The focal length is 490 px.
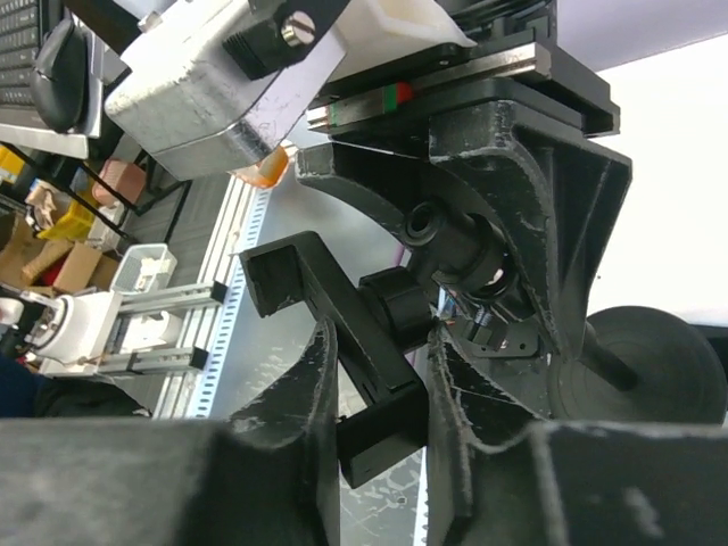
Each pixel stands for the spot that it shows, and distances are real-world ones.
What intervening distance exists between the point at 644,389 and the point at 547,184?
0.25 metres

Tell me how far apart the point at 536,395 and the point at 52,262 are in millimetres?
2911

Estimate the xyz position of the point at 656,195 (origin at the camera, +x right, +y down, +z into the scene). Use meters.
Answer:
(0.293, -0.078, 0.472)

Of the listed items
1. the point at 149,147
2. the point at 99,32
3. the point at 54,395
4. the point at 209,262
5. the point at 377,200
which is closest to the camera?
the point at 149,147

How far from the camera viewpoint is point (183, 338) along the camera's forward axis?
0.80 meters

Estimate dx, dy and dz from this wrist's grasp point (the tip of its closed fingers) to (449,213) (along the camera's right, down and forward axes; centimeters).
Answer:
(2.2, -3.8, 1.8)

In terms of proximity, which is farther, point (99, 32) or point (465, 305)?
point (99, 32)

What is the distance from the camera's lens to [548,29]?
4.99 inches

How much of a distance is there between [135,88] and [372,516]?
486 mm

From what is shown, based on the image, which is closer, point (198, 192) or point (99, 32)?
point (99, 32)

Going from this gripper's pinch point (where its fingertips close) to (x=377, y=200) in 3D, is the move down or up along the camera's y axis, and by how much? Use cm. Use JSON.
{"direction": "up", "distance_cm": 4.1}

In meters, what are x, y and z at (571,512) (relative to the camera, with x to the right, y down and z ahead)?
(0.015, 0.017, 0.034)

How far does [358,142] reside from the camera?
15.4 centimetres

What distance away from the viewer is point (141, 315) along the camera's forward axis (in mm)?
891

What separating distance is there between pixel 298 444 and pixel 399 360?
0.215 ft

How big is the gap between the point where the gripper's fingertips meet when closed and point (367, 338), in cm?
1.9

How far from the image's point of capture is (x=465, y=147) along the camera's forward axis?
119 millimetres

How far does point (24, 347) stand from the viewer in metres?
0.84

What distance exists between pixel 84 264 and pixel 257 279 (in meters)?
2.82

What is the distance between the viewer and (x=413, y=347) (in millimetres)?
145

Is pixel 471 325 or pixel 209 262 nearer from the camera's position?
pixel 471 325

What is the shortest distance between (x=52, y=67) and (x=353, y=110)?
1.463ft

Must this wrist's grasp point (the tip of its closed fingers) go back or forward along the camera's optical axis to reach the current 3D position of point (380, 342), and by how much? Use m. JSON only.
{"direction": "back", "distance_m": 0.019}

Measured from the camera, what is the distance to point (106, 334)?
880 mm

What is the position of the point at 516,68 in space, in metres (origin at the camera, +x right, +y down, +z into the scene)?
(0.037, -0.049, 0.115)

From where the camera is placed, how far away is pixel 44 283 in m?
2.71

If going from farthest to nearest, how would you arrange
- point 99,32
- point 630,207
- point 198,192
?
1. point 198,192
2. point 630,207
3. point 99,32
